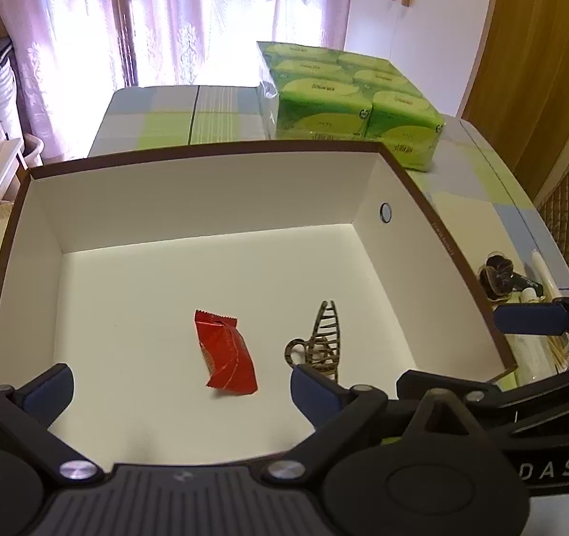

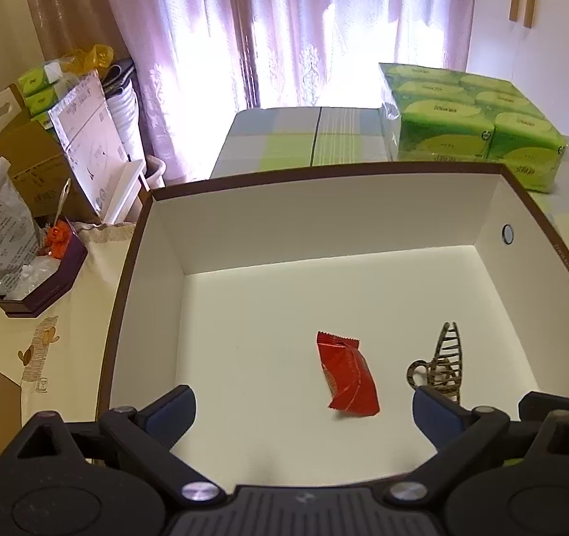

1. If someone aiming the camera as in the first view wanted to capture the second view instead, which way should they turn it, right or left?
Left.
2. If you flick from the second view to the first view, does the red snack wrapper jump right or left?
Left.
